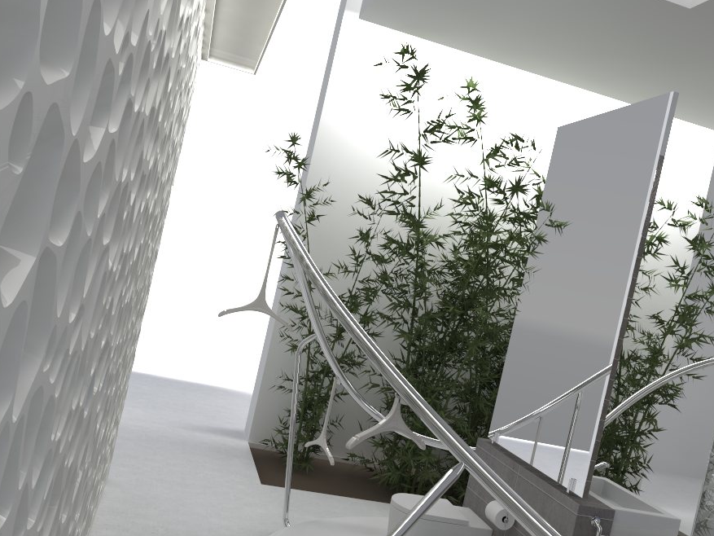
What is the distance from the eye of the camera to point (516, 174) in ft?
25.2

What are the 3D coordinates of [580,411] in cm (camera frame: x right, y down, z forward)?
(111, 72, 359)

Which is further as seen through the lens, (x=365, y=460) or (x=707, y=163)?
(x=707, y=163)

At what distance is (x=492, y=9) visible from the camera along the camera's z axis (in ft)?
17.9

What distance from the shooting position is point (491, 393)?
6.78m

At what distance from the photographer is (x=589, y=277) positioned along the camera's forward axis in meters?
3.78

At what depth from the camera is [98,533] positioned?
4.22 m

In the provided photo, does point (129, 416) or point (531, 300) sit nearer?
point (531, 300)

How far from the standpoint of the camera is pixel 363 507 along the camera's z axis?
587 cm

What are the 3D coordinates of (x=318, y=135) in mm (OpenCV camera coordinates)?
(-378, -1308, 7169)

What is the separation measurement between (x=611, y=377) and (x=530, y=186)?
4549 mm

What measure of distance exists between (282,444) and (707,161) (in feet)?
18.6

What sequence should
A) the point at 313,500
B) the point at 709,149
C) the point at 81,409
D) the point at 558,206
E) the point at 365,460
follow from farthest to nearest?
1. the point at 709,149
2. the point at 365,460
3. the point at 313,500
4. the point at 558,206
5. the point at 81,409

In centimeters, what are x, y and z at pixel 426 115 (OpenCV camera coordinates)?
(71, -156, 742)

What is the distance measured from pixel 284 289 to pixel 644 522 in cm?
408

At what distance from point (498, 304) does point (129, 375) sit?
4.14m

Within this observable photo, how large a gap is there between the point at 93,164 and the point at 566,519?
2991mm

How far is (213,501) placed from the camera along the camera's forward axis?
5.21m

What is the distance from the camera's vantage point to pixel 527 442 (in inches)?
158

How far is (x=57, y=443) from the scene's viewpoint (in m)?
1.60

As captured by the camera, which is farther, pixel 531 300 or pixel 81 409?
pixel 531 300

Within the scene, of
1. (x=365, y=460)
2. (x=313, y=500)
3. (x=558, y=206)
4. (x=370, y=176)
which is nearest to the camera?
(x=558, y=206)

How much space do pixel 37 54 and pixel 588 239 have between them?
11.6 ft
